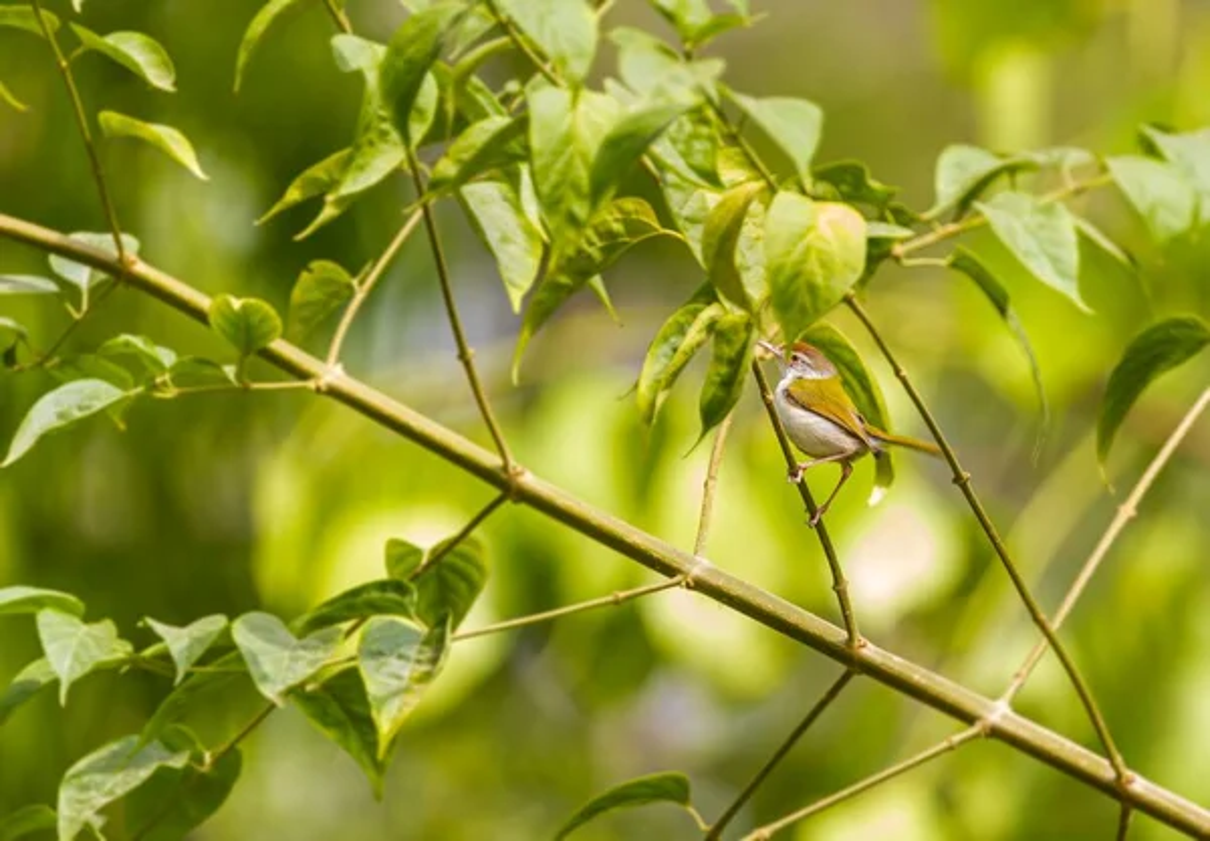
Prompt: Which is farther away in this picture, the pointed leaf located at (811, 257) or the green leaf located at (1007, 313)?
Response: the green leaf

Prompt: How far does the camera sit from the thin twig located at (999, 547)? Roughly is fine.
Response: It's 1.2 metres away.

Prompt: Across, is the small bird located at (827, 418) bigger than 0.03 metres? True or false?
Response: True.

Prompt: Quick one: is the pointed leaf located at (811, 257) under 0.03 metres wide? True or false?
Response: False.

